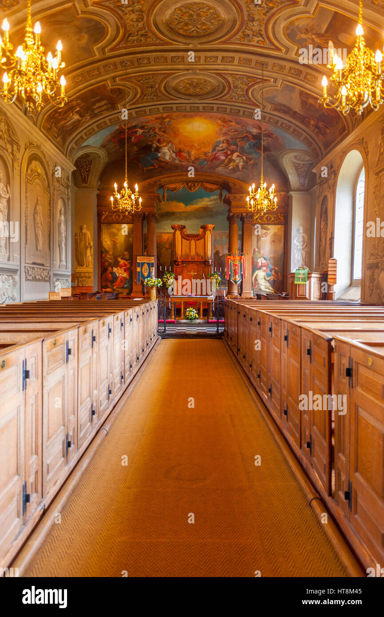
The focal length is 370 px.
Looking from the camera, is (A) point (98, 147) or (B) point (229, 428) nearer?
(B) point (229, 428)

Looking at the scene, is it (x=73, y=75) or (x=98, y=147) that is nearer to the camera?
(x=73, y=75)

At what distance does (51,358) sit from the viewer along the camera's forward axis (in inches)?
87.7

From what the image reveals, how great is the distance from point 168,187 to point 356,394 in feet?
53.9

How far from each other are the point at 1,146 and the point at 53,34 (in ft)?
9.02

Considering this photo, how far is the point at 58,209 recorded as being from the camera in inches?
460

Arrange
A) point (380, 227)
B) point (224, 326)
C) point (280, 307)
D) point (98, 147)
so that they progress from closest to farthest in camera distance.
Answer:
1. point (280, 307)
2. point (380, 227)
3. point (224, 326)
4. point (98, 147)

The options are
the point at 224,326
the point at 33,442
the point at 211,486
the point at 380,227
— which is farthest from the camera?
the point at 224,326

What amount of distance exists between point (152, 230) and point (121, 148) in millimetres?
3537

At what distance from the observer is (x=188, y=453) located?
2.93 meters

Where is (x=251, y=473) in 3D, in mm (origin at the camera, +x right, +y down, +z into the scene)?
(423, 1185, 2625)

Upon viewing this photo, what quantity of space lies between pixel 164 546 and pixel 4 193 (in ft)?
27.7

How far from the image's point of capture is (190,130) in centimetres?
1422

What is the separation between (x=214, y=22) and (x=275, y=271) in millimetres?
9817

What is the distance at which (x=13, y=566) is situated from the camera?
168 centimetres

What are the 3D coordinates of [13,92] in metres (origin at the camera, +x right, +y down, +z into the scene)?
(-2.42, -2.94, 4.97)

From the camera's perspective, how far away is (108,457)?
2.88 meters

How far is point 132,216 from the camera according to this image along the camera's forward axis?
16359mm

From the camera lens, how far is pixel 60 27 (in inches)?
314

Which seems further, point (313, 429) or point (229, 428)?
point (229, 428)

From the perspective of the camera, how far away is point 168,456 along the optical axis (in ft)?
9.40

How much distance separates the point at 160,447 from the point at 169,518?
941mm

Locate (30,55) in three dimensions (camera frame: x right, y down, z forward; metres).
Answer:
(-2.02, -3.16, 4.57)
